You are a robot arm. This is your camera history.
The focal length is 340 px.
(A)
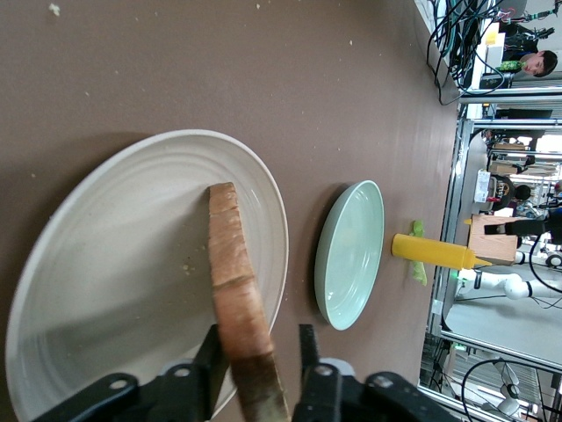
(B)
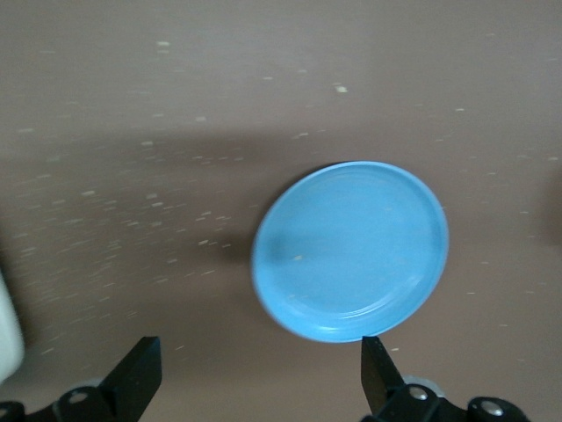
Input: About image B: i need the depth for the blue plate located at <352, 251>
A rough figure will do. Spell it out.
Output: Thirty-six centimetres
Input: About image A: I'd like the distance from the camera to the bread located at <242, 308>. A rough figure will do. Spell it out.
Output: Fifteen centimetres
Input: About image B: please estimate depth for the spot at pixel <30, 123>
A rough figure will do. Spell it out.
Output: Twenty-eight centimetres
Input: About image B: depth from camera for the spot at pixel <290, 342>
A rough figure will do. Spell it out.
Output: Thirty-nine centimetres
